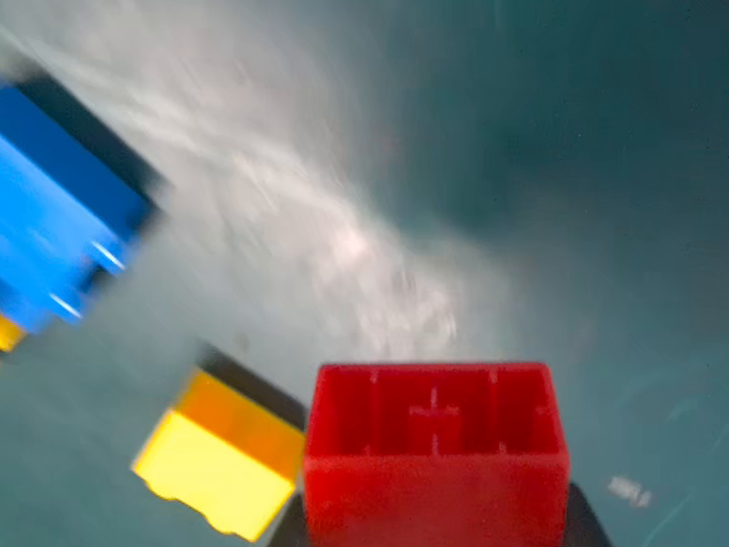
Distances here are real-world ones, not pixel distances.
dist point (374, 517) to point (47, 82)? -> About 0.110 meters.
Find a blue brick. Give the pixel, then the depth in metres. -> (14, 215), 0.137 meters
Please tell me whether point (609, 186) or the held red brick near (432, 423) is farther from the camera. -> Point (609, 186).
